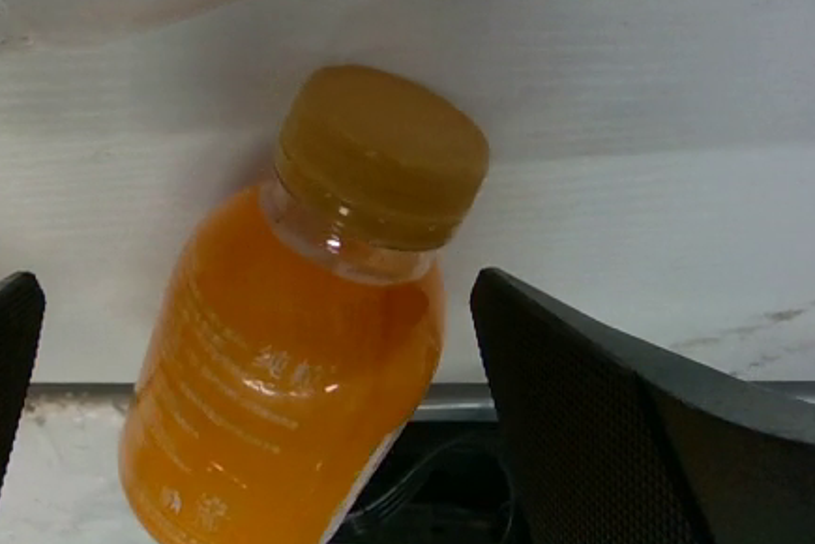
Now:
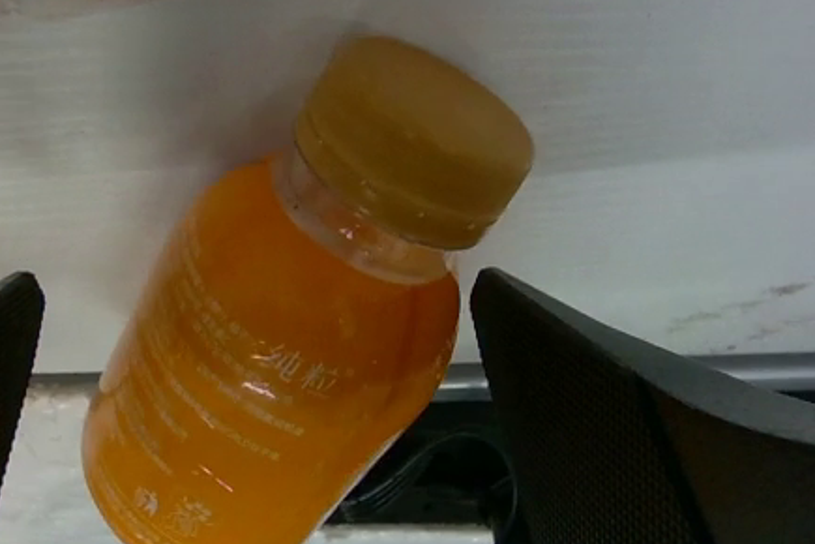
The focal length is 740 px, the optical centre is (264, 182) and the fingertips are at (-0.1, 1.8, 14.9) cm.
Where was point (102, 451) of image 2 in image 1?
[132, 456]
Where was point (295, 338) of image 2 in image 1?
[281, 339]
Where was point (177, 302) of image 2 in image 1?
[181, 313]
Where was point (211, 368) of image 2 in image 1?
[212, 371]
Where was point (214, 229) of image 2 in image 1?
[210, 247]
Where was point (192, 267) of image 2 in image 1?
[192, 281]
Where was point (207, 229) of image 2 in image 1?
[204, 247]
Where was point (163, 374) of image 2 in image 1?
[175, 379]
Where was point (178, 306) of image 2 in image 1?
[183, 317]
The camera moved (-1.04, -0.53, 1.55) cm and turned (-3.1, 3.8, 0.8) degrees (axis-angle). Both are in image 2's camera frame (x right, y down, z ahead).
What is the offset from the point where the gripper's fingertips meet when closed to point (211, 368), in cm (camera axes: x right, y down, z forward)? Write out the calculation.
Match in image 1: (212, 371)
Lens distortion: small
With the camera's turn undone = (212, 371) rotated by (3.1, -3.8, -0.8) degrees = (166, 331)
Disparity in x = 166 - 211 = -45 px
Pixels from centre = 166 - 264 = -98 px
Depth = (focal length * move right - pixels from centre * move ahead) / disparity = (740 * (-1.04) - (-98) * 1.55) / (-45) = (-769.6 - (-151.9)) / (-45) = -617.7 / (-45) = 13.7 cm
Right of the camera = (x - centre x) * depth / focal length = (211 - 264) * 13.7 / 740 = -1.0 cm
Down from the camera = (y - centre y) * depth / focal length = (368 - 182) * 13.7 / 740 = 3.4 cm
From the fingertips = (right, down, depth) - fingertips = (-1.0, 3.4, 13.7) - (-0.1, 1.8, 14.9) = (-0.9, 1.6, -1.2) cm
Is that point where the fingertips would close? yes
